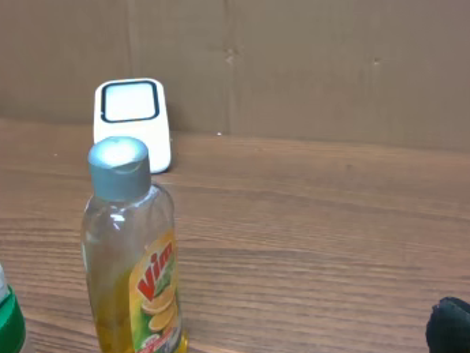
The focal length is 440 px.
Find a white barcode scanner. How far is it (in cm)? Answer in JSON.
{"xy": [130, 98], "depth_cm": 57.1}
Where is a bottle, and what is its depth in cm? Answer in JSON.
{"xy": [130, 241], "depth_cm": 23.5}
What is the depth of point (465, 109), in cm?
55.4
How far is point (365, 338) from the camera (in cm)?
31.3
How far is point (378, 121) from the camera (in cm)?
59.0
